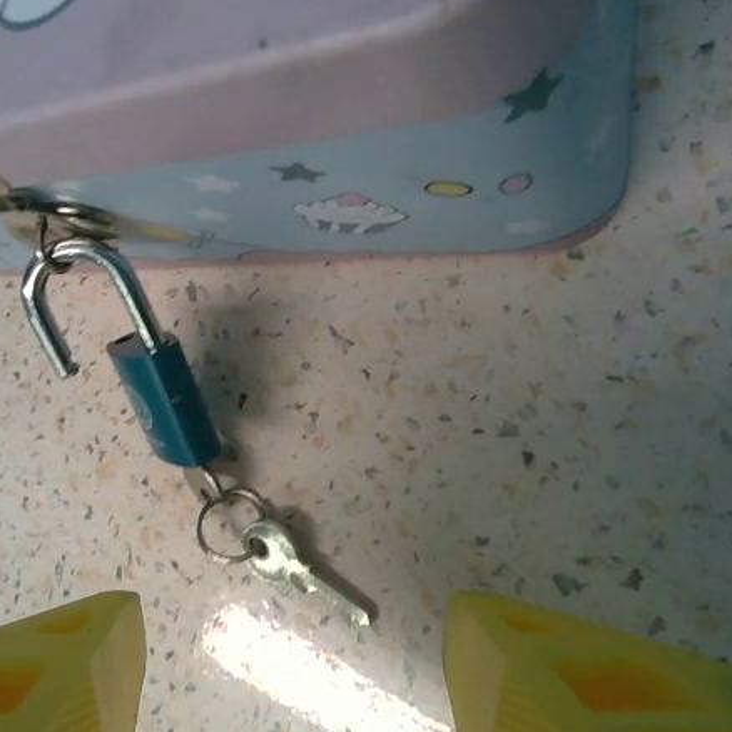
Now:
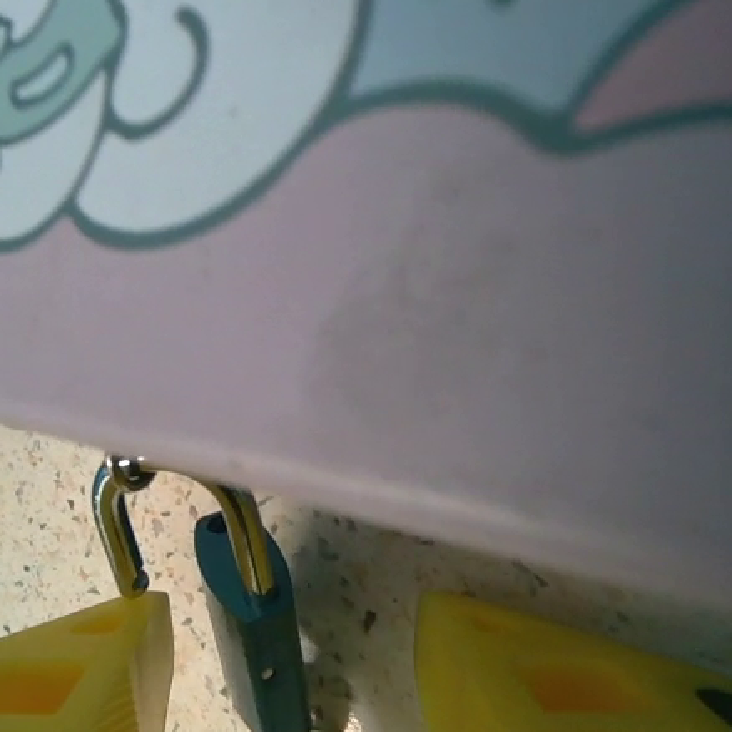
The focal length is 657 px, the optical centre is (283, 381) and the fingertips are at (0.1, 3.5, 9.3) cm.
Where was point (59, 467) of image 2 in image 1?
[5, 348]
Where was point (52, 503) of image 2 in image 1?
[1, 379]
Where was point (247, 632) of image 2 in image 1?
[152, 364]
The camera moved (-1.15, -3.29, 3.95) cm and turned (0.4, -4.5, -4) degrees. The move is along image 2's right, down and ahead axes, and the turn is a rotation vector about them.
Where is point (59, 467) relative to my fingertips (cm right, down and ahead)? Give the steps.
Match in image 1: (5, 348)
Lens distortion: small
With the camera's turn undone = (5, 348) rotated by (-0.4, 4.5, 4) degrees = (67, 337)
Parallax in y = 337 − 467 = -130 px
Pixels from centre = 337 − 381 = -44 px
Depth = (focal length × move down − pixels from centre × move ahead) / parallax = (657 × (-3.29) − (-44) × 3.95) / (-130) = (-2161.53 − (-173.8)) / (-130) = -1987.73 / (-130) = 15.3 cm
Right of the camera = (x − centre x) × depth / focal length = (59 − 283) × 15.3 / 657 = -5.2 cm
Down from the camera = (y − centre y) × depth / focal length = (467 − 381) × 15.3 / 657 = 2.0 cm
From the fingertips = (right, down, depth) − fingertips = (-5.2, 2.0, 15.3) − (0.1, 3.5, 9.3) = (-5.3, -1.5, 6.0) cm
Between the fingers? no
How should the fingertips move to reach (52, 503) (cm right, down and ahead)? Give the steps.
Match in image 1: (1, 379)
Lens distortion: small
With the camera's turn undone = (1, 379) rotated by (-0.4, 4.5, 4) degrees = (61, 366)
Parallax in y = 366 − 503 = -137 px
Pixels from centre = 366 − 381 = -15 px
Depth = (focal length × move down − pixels from centre × move ahead) / parallax = (657 × (-3.29) − (-15) × 3.95) / (-137) = (-2161.53 − (-59.25)) / (-137) = -2102.28 / (-137) = 15.3 cm
Right of the camera = (x − centre x) × depth / focal length = (52 − 283) × 15.3 / 657 = -5.4 cm
Down from the camera = (y − centre y) × depth / focal length = (503 − 381) × 15.3 / 657 = 2.8 cm
From the fingertips = (right, down, depth) − fingertips = (-5.4, 2.8, 15.3) − (0.1, 3.5, 9.3) = (-5.5, -0.7, 6.0) cm
Between the fingers? no
